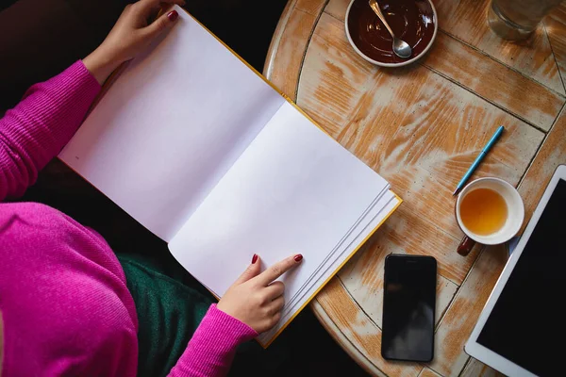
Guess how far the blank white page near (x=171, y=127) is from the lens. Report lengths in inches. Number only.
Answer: 33.3
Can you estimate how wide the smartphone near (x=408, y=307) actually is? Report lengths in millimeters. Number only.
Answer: 65
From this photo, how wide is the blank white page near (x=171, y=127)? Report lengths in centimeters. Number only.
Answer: 19.8
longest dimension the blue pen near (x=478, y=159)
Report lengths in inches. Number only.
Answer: 4.4
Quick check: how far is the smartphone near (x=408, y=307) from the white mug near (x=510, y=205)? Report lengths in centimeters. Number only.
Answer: 18.5
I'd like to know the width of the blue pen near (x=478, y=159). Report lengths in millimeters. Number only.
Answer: 7
